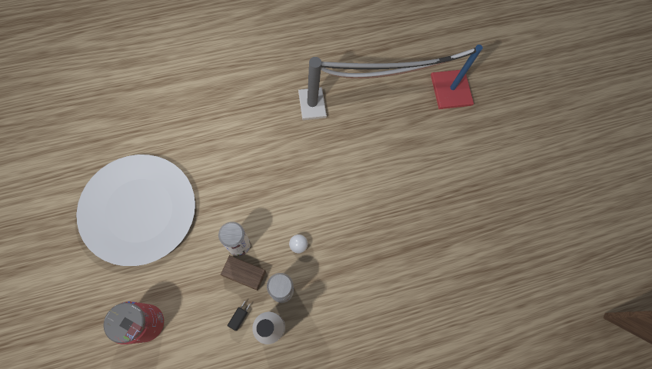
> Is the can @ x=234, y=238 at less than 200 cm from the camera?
Yep.
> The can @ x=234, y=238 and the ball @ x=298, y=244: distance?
About 16.1 cm.
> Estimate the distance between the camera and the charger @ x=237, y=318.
About 98.7 cm.
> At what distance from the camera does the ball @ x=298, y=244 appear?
About 102.8 cm.
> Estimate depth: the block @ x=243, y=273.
About 100.6 cm.
